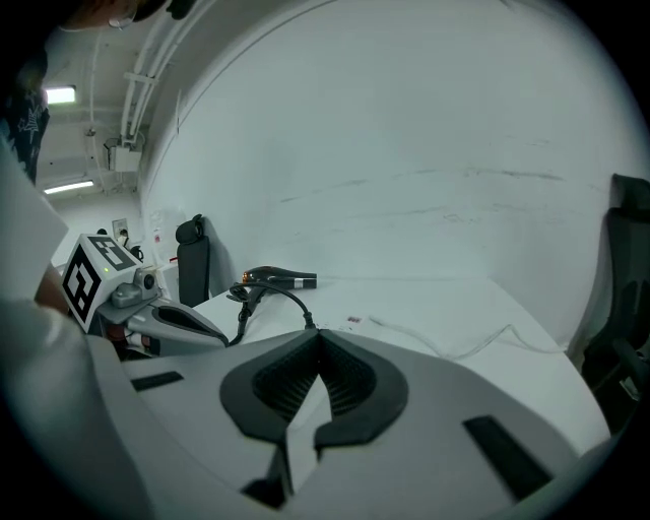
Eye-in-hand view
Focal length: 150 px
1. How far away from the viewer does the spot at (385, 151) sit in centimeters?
37.4 cm
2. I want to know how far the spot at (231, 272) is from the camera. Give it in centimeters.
83.6 cm
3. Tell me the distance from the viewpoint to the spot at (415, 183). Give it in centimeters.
36.4 cm
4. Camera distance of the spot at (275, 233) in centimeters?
61.0 cm
